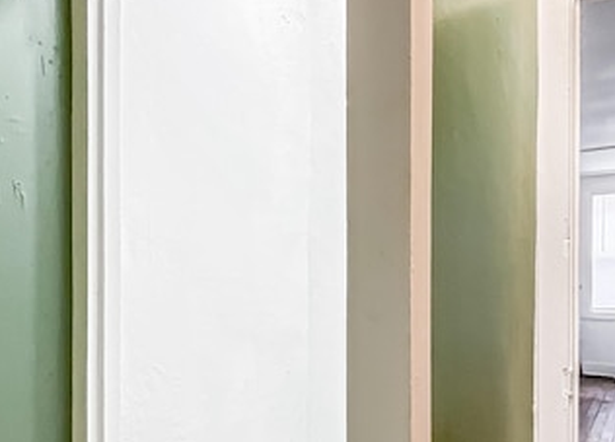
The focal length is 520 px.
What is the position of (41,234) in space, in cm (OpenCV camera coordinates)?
(-55, 4, 113)

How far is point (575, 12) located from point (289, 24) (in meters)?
1.01

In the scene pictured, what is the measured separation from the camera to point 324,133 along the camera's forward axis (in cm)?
215

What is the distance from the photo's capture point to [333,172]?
2116 mm

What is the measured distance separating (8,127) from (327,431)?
147 cm

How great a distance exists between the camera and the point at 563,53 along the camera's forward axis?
1.53 metres

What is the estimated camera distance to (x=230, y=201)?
1.72 metres

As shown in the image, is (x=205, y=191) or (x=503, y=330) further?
(x=205, y=191)

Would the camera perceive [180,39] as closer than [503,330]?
No

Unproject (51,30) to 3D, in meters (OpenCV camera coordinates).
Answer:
(-0.53, -0.38, 1.21)

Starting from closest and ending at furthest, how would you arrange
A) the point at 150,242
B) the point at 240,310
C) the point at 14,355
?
the point at 14,355 < the point at 150,242 < the point at 240,310

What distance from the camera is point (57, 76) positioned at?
1206 mm

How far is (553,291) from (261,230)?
3.20ft

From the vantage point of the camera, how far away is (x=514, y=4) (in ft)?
4.36

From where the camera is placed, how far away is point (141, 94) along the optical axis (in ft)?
4.81

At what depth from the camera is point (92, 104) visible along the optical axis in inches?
47.3

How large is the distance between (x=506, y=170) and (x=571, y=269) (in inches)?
18.2

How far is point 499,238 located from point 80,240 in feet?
3.00

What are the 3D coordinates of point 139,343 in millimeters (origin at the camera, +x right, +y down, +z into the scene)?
(-446, 336, 1371)

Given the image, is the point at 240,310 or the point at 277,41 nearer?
the point at 240,310

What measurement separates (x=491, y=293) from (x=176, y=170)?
3.10 feet

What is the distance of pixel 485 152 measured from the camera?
3.45 feet

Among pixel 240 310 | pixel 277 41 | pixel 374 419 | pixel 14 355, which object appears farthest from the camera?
pixel 277 41
